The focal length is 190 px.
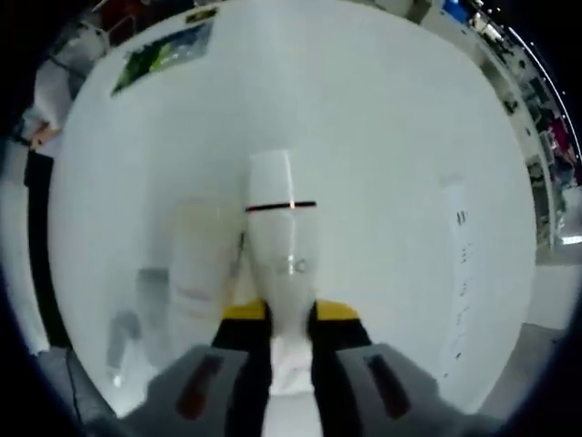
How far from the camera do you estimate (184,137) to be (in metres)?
0.134

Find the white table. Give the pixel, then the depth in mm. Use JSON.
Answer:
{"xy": [364, 137], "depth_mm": 147}

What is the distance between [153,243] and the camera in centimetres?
12.3

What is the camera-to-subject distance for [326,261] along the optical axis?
134 millimetres

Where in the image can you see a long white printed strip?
(458, 264)

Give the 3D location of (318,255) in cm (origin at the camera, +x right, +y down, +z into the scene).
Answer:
(1.9, 2.7, 13.1)

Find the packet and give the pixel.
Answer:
(165,55)

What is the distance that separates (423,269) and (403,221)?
51 millimetres

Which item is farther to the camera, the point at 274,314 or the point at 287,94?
the point at 287,94

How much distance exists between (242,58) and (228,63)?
16 mm

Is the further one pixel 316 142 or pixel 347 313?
pixel 316 142

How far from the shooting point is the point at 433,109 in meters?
0.164

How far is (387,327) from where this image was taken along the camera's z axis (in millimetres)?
132

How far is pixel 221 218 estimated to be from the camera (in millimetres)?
129

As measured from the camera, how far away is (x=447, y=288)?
141 millimetres

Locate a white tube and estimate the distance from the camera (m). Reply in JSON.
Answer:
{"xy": [284, 238], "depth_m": 0.102}

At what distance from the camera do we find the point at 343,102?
150 mm

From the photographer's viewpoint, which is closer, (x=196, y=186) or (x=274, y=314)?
(x=274, y=314)

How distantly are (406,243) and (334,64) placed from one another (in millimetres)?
198

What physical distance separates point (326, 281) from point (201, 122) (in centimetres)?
16.5

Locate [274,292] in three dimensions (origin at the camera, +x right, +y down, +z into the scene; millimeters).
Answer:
(-10, 41, 97)
